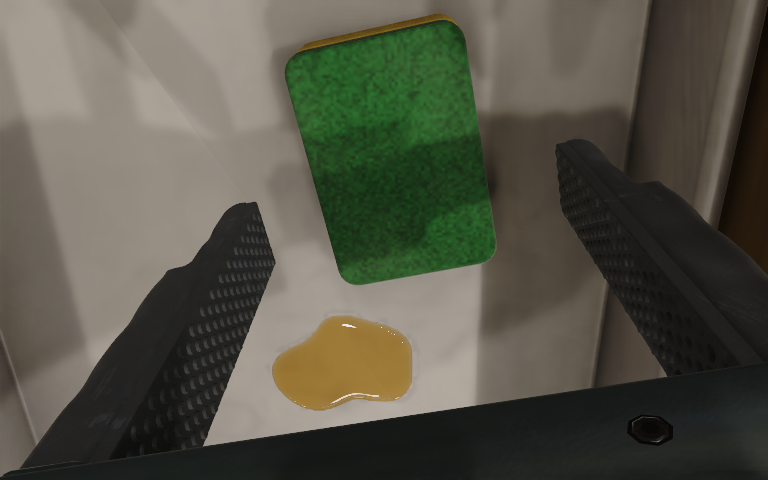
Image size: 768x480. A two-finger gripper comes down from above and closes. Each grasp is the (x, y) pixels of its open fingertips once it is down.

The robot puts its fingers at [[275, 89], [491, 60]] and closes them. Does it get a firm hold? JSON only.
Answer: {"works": true}

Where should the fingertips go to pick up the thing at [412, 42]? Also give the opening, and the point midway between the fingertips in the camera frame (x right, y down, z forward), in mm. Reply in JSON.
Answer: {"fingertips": [[293, 168], [503, 125]], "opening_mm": 88, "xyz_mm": [5, -38, 254]}

